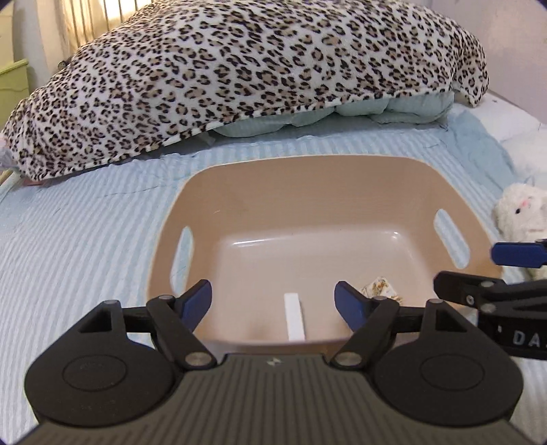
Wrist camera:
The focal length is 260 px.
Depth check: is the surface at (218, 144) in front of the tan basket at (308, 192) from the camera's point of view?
no
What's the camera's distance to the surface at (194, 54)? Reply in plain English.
The estimated depth of the surface at (194, 54) from the camera is 39.9 cm.
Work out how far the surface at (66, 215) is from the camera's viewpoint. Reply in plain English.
The surface at (66, 215) is at a depth of 40.2 cm.
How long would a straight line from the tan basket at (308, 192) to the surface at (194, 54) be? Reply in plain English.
The Euclidean distance from the tan basket at (308, 192) to the surface at (194, 54) measures 36.2 cm.
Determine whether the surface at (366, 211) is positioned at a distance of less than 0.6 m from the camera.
yes
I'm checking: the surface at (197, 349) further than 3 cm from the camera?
yes
